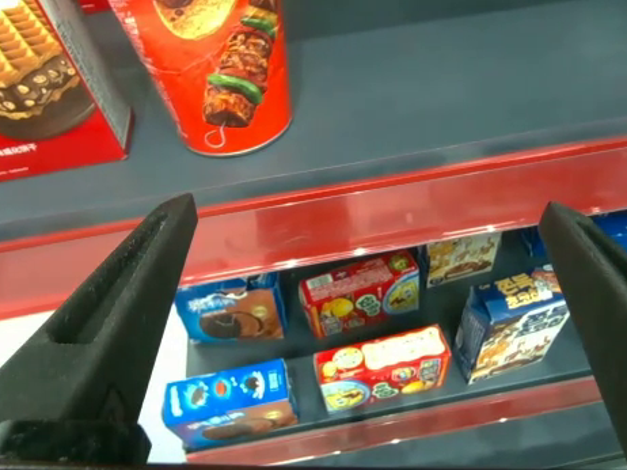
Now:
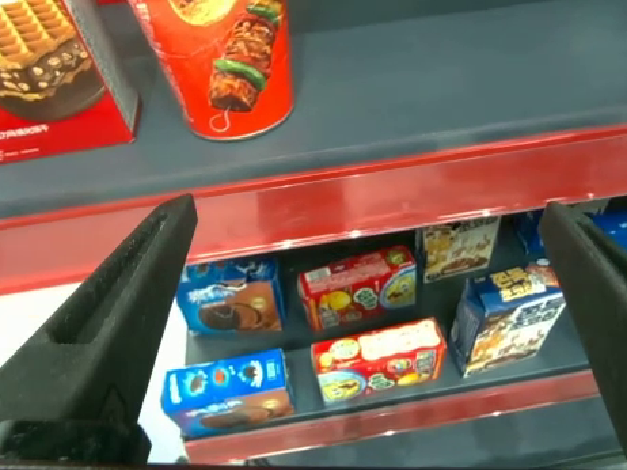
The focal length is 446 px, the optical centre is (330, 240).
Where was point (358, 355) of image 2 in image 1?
[362, 364]
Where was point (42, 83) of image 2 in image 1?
[29, 101]
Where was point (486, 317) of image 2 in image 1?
[492, 325]
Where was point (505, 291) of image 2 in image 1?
[511, 298]
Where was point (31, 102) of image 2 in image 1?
[18, 121]
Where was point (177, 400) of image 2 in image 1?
[178, 412]
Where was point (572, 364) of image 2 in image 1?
[578, 370]
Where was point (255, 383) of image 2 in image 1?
[257, 395]
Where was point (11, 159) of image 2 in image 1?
[0, 179]
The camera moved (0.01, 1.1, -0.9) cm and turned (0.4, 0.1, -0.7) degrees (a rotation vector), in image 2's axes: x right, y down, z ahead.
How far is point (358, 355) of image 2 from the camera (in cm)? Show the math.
Same point in image 1: (362, 364)
Lens distortion: small
With the camera's turn undone = (362, 364) rotated by (-0.4, -0.1, 0.7) degrees = (360, 368)
Shift in y = 368 - 355 = 13 px
Pixels from centre = 368 - 240 = 128 px
Depth = (focal length * move down - pixels from centre * move ahead) / shift = (446 * 1.1 - 128 * (-0.9)) / 13 = (490.6 - (-115.2)) / 13 = 605.8 / 13 = 46.6 cm
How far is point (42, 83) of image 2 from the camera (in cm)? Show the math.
Same point in image 1: (29, 101)
Lens distortion: small
With the camera's turn undone = (29, 101) rotated by (-0.4, -0.1, 0.7) degrees = (30, 101)
Shift in y = 101 - 83 = 18 px
Pixels from centre = 101 - 240 = -139 px
Depth = (focal length * move down - pixels from centre * move ahead) / shift = (446 * 1.1 - (-139) * (-0.9)) / 18 = (490.6 - 125.1) / 18 = 365.5 / 18 = 20.3 cm
